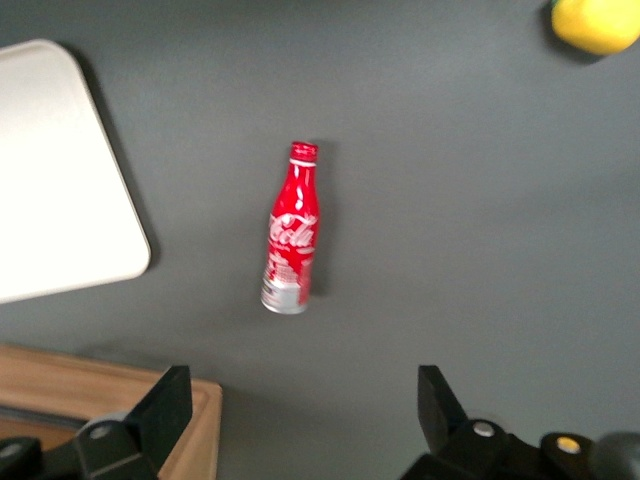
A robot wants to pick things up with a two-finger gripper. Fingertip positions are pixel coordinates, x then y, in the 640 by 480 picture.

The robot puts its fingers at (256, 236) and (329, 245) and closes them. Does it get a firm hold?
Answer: Yes

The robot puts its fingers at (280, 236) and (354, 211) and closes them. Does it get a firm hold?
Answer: No

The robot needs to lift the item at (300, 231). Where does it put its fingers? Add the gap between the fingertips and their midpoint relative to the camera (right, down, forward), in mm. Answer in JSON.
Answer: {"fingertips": [[262, 222], [327, 233]], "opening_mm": 72, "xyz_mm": [-32, -14, 423]}

